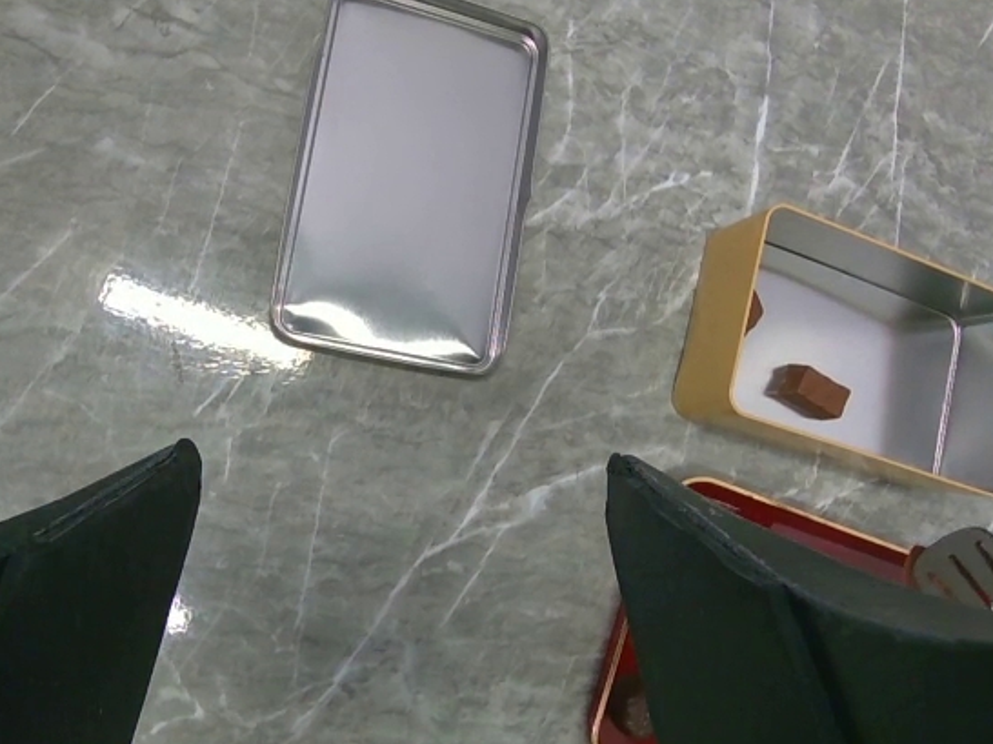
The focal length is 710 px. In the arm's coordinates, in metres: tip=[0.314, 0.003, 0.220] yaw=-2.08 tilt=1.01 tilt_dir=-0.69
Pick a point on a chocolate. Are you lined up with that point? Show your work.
Chocolate: pixel (801, 386)
Going straight down, the gripper lands at: (306, 458)
Error right in the image ≈ 0.273 m
Error up in the image ≈ 0.042 m
Image right, in the arm's axes = (cos(yaw), sin(yaw)) = (cos(-2.08), sin(-2.08)) = (-0.487, -0.873)
Image up, in the arm's axes = (-sin(yaw), cos(yaw)) = (0.873, -0.487)
Move = error right × image right + error up × image up = 0.273 × (-0.487, -0.873) + 0.042 × (0.873, -0.487) = (-0.096, -0.259) m
New position = tip + move = (0.314, 0.003) + (-0.096, -0.259) = (0.218, -0.256) m
Length of the move = √((-0.096)² + (-0.259)²) = 0.276 m
Lined up (within 0.02 m)? 0.276 ≥ 0.02, so no
